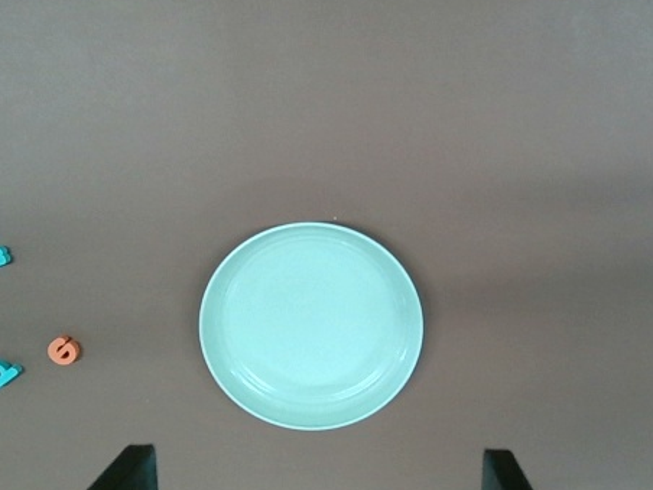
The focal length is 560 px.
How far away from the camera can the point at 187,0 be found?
457mm

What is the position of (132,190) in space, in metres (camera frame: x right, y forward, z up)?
(-0.167, 0.494, 0.047)

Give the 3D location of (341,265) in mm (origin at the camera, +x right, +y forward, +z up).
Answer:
(14, 494, -18)

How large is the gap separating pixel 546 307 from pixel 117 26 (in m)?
0.438

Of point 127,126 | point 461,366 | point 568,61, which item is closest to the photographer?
point 568,61

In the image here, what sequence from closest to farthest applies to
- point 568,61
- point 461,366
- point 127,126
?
point 568,61 → point 127,126 → point 461,366

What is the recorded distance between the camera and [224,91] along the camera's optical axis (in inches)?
18.56

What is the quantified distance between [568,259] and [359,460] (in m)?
0.277

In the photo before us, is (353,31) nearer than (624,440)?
Yes

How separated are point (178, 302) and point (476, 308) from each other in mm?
271

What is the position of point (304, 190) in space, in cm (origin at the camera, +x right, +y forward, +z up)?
(-1.9, 48.7, 4.7)

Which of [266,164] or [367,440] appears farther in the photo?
[367,440]

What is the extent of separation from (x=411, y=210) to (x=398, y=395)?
0.581ft

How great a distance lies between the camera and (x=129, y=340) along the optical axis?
52.7 centimetres

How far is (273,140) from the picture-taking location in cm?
47.9

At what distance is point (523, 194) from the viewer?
18.78 inches

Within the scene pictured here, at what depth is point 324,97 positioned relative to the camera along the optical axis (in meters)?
0.468

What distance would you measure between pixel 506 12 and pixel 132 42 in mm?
304

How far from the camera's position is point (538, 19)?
445 millimetres

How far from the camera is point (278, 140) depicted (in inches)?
18.85

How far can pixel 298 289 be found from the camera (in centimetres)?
50.1

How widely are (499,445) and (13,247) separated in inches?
19.13

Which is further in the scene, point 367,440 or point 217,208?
point 367,440
